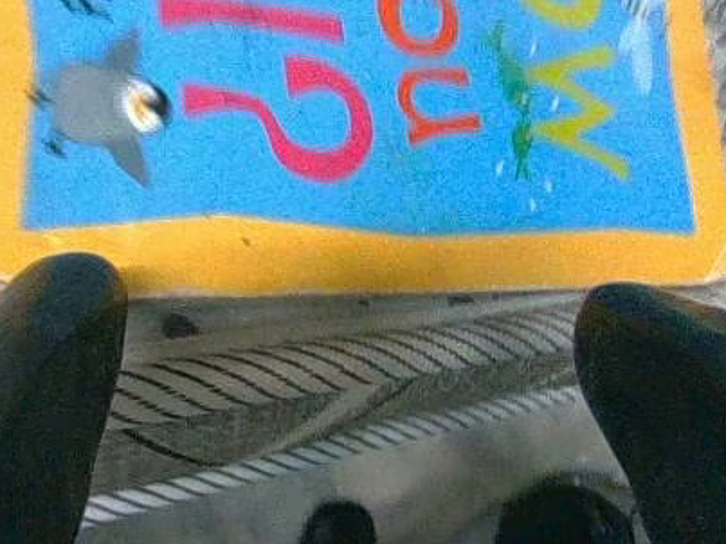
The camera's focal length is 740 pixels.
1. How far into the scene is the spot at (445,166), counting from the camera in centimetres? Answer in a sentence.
From the lens, the spot at (445,166) is about 13.3 cm away.
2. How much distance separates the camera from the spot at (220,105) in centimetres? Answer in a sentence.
The spot at (220,105) has a depth from the camera of 11.2 cm.
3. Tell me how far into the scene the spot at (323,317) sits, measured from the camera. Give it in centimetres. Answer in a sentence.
From the lens, the spot at (323,317) is about 12.3 cm away.
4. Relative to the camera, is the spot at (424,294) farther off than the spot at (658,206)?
nope
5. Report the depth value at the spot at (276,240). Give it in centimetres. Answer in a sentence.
From the lens, the spot at (276,240) is about 11.7 cm away.
